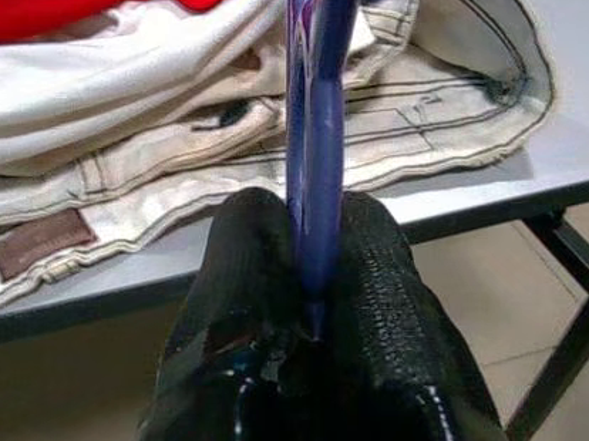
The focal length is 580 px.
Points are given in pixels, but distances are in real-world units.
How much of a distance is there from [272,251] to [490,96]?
239 mm

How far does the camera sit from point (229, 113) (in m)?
0.241

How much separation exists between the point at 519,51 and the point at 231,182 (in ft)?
0.469

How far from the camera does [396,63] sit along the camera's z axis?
0.282 m

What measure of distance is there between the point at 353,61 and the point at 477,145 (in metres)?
0.065

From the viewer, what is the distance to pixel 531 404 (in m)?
0.640

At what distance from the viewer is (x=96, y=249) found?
204 millimetres

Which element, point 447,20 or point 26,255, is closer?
point 26,255

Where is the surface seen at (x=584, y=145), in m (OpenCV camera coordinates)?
(0.132, -0.034, 0.270)

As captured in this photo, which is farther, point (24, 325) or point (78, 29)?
point (78, 29)

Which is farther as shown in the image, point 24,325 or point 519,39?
point 519,39

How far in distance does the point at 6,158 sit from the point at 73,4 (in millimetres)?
86

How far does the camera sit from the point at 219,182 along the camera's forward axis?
0.739ft

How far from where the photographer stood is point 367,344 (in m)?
0.062

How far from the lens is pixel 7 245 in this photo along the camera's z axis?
0.653 feet

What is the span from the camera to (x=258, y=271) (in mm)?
68

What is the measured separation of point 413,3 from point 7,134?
0.573 ft

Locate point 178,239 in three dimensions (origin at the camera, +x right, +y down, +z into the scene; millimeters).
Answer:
(-44, 7, 214)

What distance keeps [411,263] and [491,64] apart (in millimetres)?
237

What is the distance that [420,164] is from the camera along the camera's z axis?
0.805 ft

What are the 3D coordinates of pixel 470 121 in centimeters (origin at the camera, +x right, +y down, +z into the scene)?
(8.0, -4.5, 26.6)
